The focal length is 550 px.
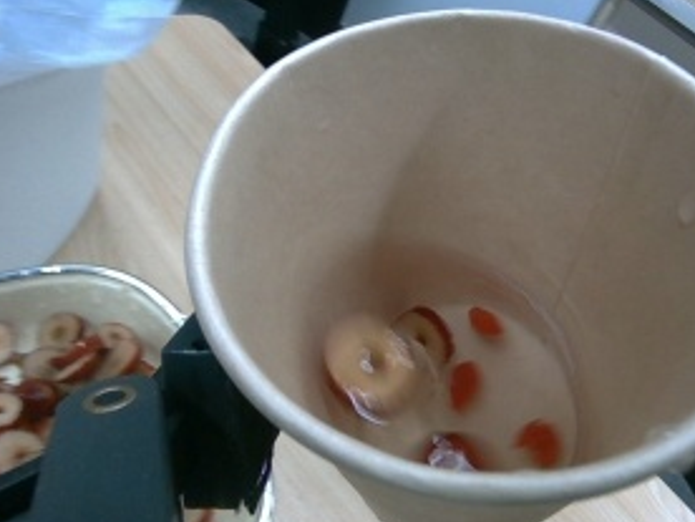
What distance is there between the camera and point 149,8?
0.27 metres

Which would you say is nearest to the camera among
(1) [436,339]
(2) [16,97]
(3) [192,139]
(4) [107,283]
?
(1) [436,339]

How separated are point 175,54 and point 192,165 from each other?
0.17m

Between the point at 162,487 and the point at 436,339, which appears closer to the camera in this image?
the point at 162,487

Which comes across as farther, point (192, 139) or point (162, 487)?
point (192, 139)

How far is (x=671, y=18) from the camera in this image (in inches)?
44.25

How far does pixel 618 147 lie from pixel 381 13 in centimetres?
186.5

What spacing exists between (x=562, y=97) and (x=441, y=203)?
0.04 m

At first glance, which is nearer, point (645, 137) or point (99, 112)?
point (645, 137)

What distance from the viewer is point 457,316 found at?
158 mm

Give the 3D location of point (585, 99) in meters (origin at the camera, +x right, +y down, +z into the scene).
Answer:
(0.041, -0.028, 0.090)

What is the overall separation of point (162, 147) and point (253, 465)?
441 mm

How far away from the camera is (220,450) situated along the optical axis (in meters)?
0.08

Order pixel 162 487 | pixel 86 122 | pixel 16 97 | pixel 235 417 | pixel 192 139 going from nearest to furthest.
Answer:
pixel 162 487, pixel 235 417, pixel 16 97, pixel 86 122, pixel 192 139

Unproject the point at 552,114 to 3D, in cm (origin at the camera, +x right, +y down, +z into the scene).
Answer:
(3.8, -2.7, 9.8)

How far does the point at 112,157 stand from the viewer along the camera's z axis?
45.5cm

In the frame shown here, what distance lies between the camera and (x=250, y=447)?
79 mm

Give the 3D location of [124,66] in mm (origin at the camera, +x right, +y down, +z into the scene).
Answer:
(-207, -183, 538)

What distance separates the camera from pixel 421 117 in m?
0.11

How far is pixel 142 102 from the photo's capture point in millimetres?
511

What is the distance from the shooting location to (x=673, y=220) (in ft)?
0.27

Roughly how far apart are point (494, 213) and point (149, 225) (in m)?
0.34
